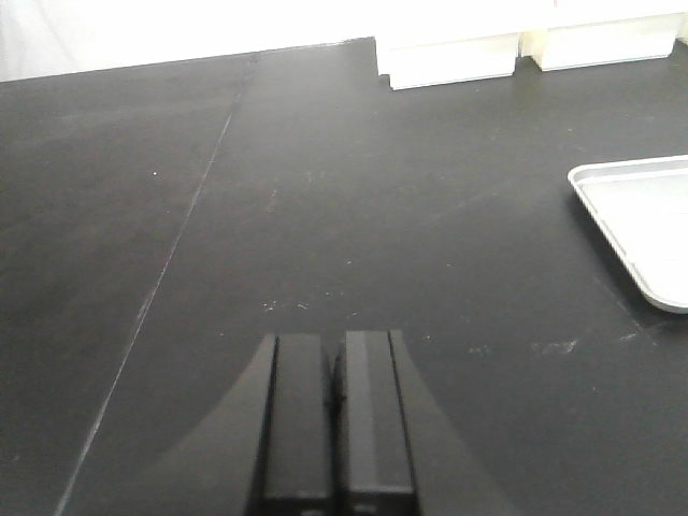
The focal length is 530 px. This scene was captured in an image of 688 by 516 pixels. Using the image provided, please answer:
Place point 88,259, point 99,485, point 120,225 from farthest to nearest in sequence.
point 120,225
point 88,259
point 99,485

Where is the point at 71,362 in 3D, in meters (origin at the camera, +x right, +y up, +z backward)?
(-0.155, -0.074, -0.314)

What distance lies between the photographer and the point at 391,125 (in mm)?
509

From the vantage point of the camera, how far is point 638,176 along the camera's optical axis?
38.0 centimetres

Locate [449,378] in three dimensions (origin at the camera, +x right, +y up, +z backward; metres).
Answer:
(0.059, -0.072, -0.270)

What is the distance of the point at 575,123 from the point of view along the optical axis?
1.518 ft

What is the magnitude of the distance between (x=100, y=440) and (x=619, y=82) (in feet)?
1.726

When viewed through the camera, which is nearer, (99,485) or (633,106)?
(99,485)

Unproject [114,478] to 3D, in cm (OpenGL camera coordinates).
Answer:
(-10.3, -11.4, -25.0)

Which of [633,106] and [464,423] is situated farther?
[633,106]

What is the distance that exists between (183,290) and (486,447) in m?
0.211

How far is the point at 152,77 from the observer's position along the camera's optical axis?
721mm

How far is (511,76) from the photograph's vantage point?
0.560 m

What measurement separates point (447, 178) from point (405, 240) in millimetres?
84

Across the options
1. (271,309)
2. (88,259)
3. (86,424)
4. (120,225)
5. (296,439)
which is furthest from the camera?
(120,225)

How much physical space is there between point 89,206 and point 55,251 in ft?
0.202

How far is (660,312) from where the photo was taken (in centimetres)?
28.5

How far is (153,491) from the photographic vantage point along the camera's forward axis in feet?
0.217

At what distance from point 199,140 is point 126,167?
0.250ft

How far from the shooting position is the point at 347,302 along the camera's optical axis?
32.3cm

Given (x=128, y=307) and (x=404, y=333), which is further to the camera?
(x=128, y=307)

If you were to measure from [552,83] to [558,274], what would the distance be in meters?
0.292

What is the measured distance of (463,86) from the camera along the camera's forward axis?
55.7 cm
